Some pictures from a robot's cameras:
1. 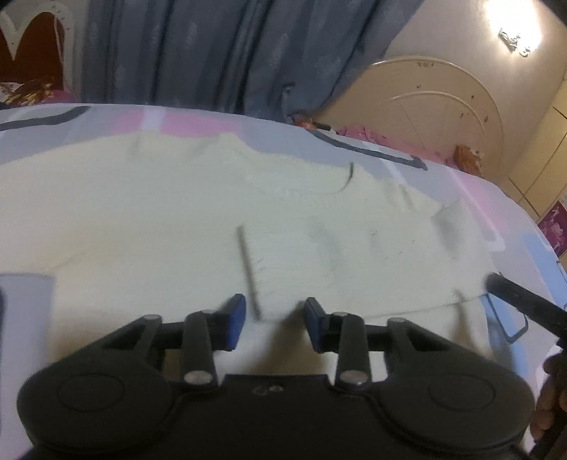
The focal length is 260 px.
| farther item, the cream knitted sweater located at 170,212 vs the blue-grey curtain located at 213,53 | The blue-grey curtain |
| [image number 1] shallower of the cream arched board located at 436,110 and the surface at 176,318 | The surface at 176,318 |
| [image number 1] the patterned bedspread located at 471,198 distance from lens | 43 cm |
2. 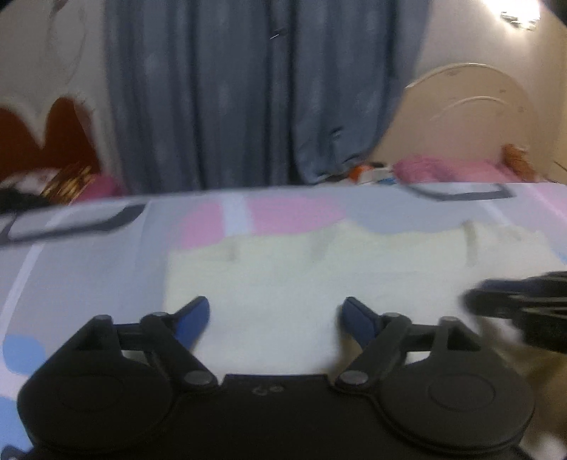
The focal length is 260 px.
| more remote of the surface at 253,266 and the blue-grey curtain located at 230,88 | The blue-grey curtain located at 230,88 |
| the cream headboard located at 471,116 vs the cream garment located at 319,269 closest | The cream garment |
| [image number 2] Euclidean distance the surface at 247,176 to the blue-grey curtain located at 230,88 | 39 cm |
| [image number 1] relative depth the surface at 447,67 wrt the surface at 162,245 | 85 cm |
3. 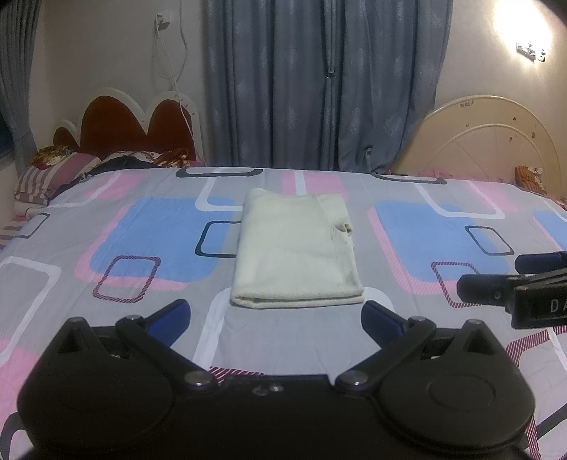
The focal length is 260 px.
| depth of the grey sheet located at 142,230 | 50 cm |
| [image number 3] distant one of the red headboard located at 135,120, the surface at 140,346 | The red headboard located at 135,120 |
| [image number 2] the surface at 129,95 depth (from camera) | 81 cm |
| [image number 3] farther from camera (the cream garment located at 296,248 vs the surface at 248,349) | The cream garment located at 296,248 |
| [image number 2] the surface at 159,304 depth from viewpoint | 16 cm |
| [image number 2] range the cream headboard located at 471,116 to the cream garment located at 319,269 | 158 cm |
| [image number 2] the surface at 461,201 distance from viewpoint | 28 cm |
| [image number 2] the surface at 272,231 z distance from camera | 23 cm |
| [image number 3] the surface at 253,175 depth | 69 cm |
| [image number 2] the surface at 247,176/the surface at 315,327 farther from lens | The surface at 247,176 |
